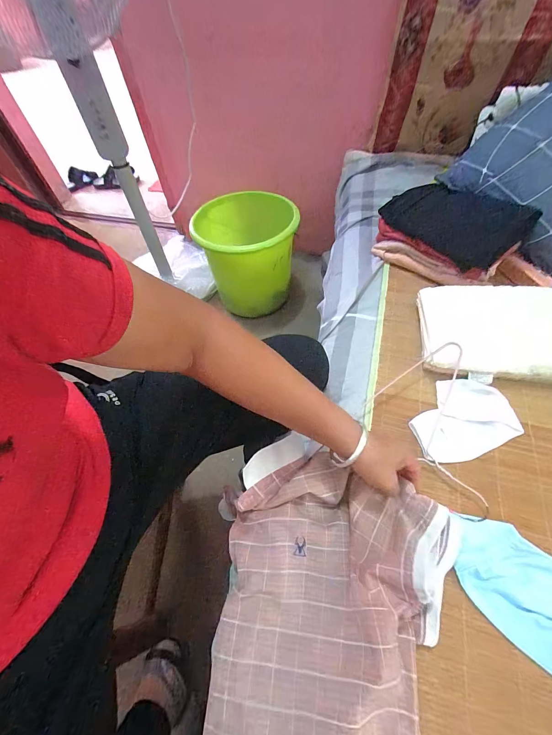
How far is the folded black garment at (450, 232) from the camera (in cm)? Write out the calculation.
Opposite edges: (379, 208), (519, 244)
Physical size ≈ 30.2 cm
Size in pixels = √((519 - 379)² + (244 - 208)²) = 145 px
Focal length ≈ 300 px
Depth = focal length · physical size / size in pixels = 300 · 30.2 / 145 = 62.5 cm
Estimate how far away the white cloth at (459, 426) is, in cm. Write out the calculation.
Opposite edges: (419, 445), (506, 398)
Physical size ≈ 16.0 cm
Size in pixels = √((506 - 419)² + (445 - 398)²) = 99 px
Depth = focal length · physical size / size in pixels = 300 · 16.0 / 99 = 48.5 cm
